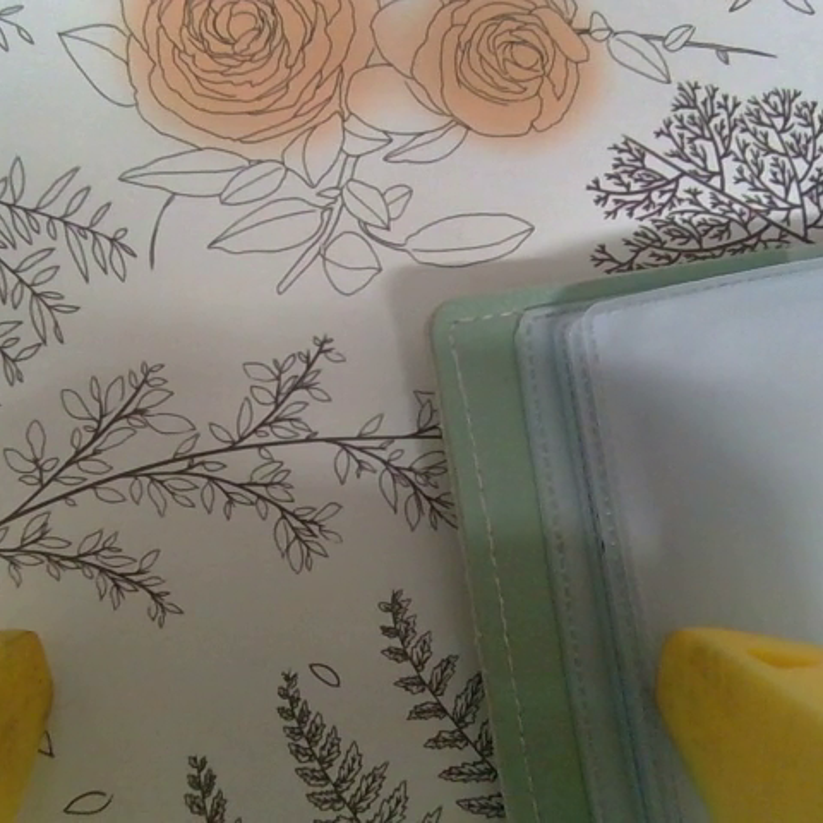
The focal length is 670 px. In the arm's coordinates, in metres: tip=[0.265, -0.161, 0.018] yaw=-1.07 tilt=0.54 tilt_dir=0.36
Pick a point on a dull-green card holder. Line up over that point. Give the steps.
Dull-green card holder: pixel (563, 755)
Where the gripper would land: (374, 644)
Offset right in the image: about 0.027 m
Offset up in the image: about -0.016 m
Image right, in the arm's axes = (cos(yaw), sin(yaw)) = (cos(-1.07), sin(-1.07)) = (0.480, -0.877)
Image up, in the arm's axes = (-sin(yaw), cos(yaw)) = (0.877, 0.480)
Move = offset right * image right + offset up * image up = 0.027 * (0.480, -0.877) + (-0.016) * (0.877, 0.480) = (-0.001, -0.031) m
Goal = tip + move = (0.265, -0.161) + (-0.001, -0.031) = (0.264, -0.192) m
Distance to move = sqrt((-0.001)^2 + (-0.031)^2) = 0.031 m
Lined up already (within 0.02 m)? 0.031 >= 0.02, so no
